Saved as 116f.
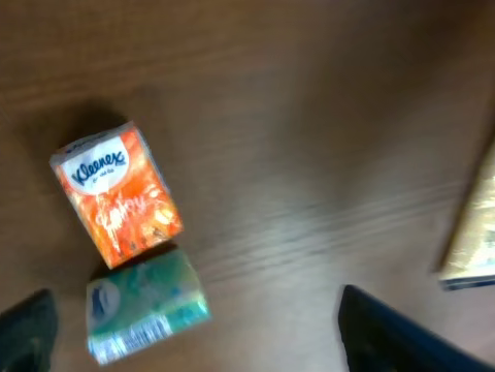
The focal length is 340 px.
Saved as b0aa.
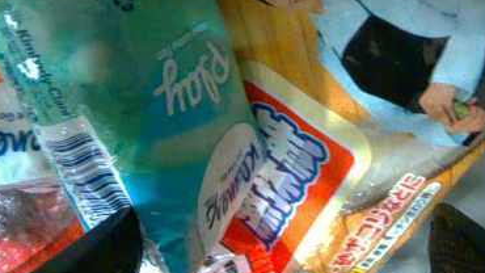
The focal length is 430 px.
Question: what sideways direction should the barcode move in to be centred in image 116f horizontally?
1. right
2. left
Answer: 1

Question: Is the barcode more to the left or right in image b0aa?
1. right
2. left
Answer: 2

